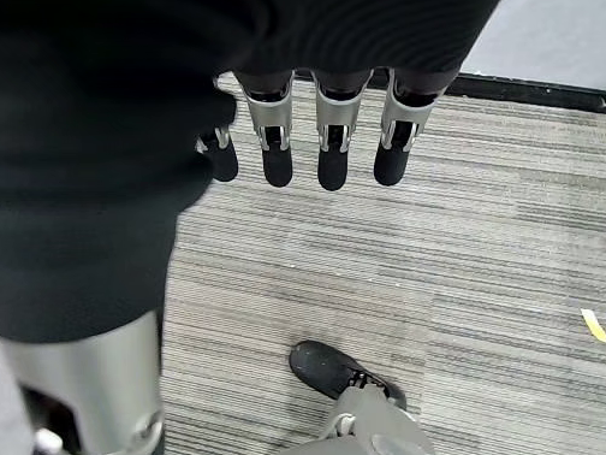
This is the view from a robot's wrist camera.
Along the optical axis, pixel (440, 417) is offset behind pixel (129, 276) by 48 centimeters.
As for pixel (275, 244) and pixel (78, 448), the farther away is pixel (275, 244).
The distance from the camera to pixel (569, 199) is 64 centimeters.
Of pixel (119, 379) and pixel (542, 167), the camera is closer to pixel (119, 379).
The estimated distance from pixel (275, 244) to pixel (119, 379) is 60 centimeters.
